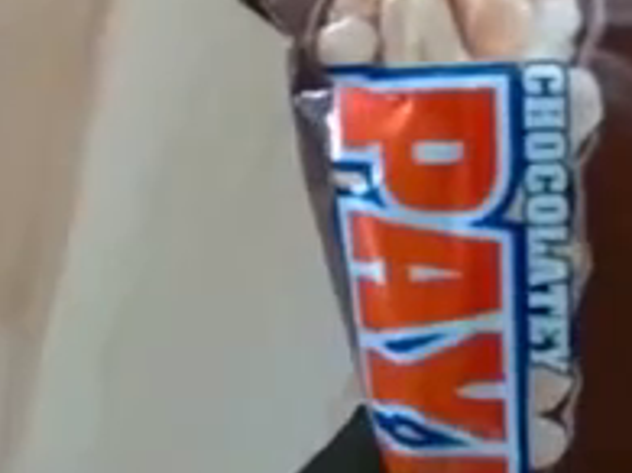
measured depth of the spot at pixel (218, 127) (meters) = 0.145
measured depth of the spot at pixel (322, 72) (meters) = 0.073
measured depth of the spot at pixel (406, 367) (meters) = 0.077
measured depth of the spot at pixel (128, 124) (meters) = 0.147
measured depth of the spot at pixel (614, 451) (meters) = 0.076
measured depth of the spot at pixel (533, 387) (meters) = 0.075
